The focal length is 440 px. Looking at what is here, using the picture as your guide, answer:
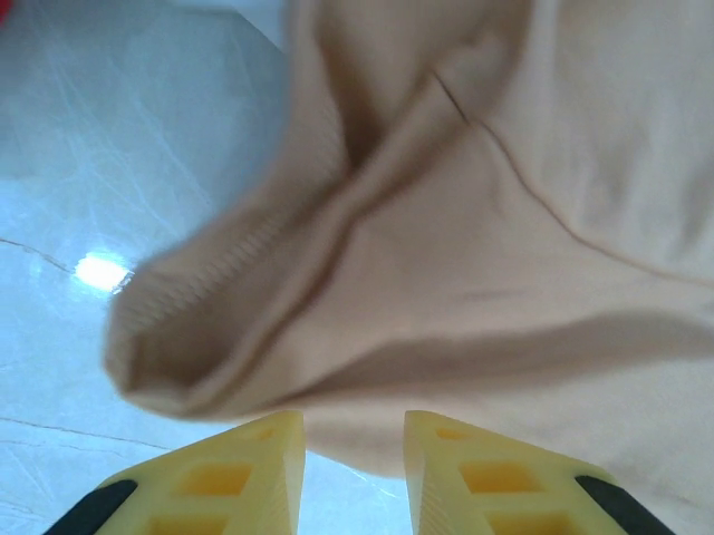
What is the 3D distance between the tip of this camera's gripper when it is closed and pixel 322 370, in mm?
34

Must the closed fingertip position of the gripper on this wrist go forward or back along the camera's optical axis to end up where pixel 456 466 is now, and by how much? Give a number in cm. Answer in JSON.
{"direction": "back", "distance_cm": 2.6}

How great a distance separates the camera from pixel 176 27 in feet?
0.29

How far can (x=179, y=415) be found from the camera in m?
0.12

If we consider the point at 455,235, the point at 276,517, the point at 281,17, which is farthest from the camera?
the point at 455,235

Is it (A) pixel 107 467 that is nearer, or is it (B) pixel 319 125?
(B) pixel 319 125

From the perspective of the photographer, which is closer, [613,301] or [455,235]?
[455,235]

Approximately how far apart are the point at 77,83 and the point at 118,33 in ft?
0.04

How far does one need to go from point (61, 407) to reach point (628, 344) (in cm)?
17.3

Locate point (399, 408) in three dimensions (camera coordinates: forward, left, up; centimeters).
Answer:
(13.6, -1.5, -4.3)

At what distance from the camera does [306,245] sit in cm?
10.9

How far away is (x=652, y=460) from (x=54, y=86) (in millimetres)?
227

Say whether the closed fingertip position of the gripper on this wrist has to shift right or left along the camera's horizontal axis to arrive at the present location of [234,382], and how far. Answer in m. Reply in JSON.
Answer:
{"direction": "left", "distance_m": 0.032}

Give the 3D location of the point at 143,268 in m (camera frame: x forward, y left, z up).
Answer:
(0.107, 0.051, 0.000)

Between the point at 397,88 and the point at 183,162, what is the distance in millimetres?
51

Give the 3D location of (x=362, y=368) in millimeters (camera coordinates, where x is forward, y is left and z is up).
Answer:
(129, -3, -29)

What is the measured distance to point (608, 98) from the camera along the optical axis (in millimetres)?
104

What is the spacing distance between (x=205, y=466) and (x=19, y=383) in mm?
78

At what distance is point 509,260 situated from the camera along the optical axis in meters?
0.12

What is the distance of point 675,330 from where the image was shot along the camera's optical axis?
14.4 cm

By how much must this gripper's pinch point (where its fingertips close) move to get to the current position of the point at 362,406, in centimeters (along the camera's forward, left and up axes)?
(4.0, -0.3, -0.6)

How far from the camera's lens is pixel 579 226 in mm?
120

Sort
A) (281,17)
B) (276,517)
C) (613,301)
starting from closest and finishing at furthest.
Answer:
1. (276,517)
2. (281,17)
3. (613,301)

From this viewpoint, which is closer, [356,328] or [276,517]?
[276,517]

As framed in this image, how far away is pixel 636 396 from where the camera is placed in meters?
0.15

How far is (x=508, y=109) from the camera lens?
0.335 ft

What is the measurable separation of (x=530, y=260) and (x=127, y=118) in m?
0.11
